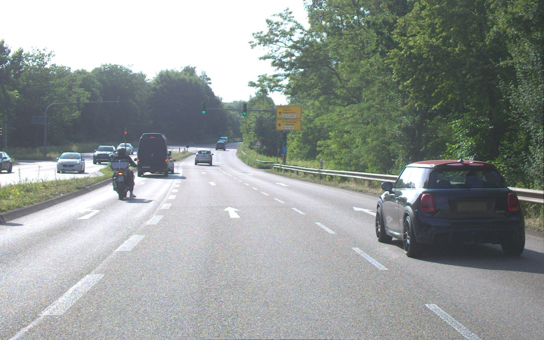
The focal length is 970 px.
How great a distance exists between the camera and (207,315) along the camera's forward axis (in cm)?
925

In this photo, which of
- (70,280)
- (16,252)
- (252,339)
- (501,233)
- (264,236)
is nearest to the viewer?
(252,339)

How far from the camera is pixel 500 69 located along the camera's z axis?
32215 millimetres

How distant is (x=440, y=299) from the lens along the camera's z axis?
34.0 ft

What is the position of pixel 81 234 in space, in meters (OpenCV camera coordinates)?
(-3.63, 1.29, 18.70)

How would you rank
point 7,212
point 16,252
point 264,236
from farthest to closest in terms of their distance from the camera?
point 7,212 > point 264,236 > point 16,252

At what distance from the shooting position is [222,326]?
872cm

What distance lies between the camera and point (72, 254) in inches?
586

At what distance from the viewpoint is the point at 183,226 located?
2048cm

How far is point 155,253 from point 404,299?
5601 millimetres

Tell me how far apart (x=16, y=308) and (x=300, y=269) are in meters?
4.51

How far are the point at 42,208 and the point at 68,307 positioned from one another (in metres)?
17.1

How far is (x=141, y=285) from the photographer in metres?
11.3

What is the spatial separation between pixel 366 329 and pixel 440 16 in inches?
1065

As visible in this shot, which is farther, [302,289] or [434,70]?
[434,70]

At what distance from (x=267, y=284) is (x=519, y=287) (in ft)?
9.67

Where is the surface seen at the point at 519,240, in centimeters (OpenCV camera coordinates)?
(336, 100, 1309)

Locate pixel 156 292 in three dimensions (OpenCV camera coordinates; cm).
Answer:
(-127, 140, 1081)

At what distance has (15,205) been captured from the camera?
24.7m

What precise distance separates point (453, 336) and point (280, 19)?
60644mm

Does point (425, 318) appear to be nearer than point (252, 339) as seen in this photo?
No

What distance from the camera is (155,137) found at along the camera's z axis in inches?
2459
